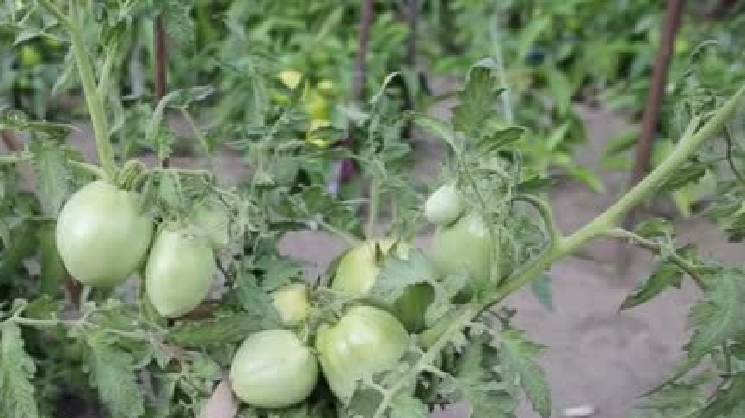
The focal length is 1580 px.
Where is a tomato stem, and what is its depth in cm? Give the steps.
Position in the image: (625, 200)
Edge pixels: (484, 307), (742, 97)
Apparent span = sqrt((742 - 484)^2 + (307 - 97)^2) = 333 px
True span: about 19.1 cm
Distance = focal length * true span / apparent span = 1580 * 19.1 / 333 = 90.6 cm
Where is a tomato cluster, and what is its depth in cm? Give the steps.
Position in the image: (363, 315)
Edge pixels: (240, 398), (484, 222)
Apparent span = sqrt((484 - 240)^2 + (398 - 222)^2) = 301 px
True span: about 17.7 cm
Distance = focal length * true span / apparent span = 1580 * 17.7 / 301 = 92.9 cm
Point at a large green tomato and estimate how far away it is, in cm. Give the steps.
Position in the image: (102, 234)
Edge pixels: (102, 181), (102, 286)
Apparent span = 286 - 181 = 105 px
True span: about 6.0 cm
Distance = focal length * true span / apparent span = 1580 * 6.0 / 105 = 90.3 cm
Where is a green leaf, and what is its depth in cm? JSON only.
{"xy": [16, 384], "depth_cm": 93.6}
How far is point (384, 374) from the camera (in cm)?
90.4
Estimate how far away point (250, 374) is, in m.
0.935
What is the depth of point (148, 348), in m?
0.974
